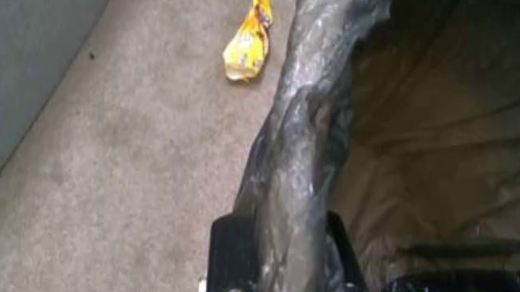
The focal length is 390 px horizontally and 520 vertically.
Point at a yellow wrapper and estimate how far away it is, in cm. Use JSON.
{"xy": [245, 52], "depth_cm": 68.0}
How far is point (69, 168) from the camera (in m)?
0.594
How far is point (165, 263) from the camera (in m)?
0.516
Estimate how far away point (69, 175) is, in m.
0.588
